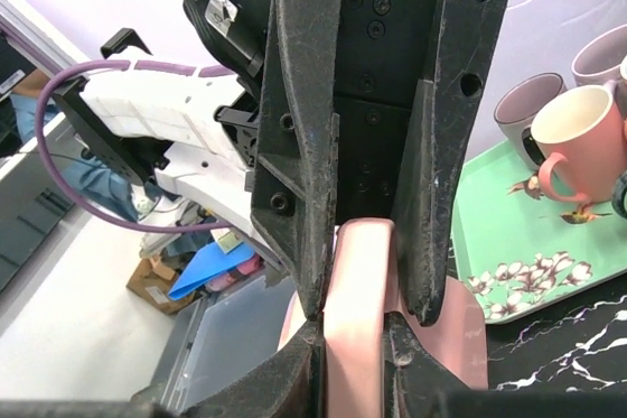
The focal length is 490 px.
**Question:** From end to end, how long is the mug at column 577, row 123? I need it in millimetres. No need to be exact.
**Answer:** Around 118 mm

**Question:** Please work out how wide the mug at column 577, row 123 is. I need it in millimetres. No need to be exact.
**Answer:** Around 77 mm

**Question:** How far is the mug at column 577, row 123 from me, looking through this camera? I need it in millimetres. No need to be exact.
**Answer:** Around 483 mm

**Question:** Tell me the distance from the viewpoint to the mint green tray. I need it in millimetres. No need to be exact.
**Answer:** Around 537 mm

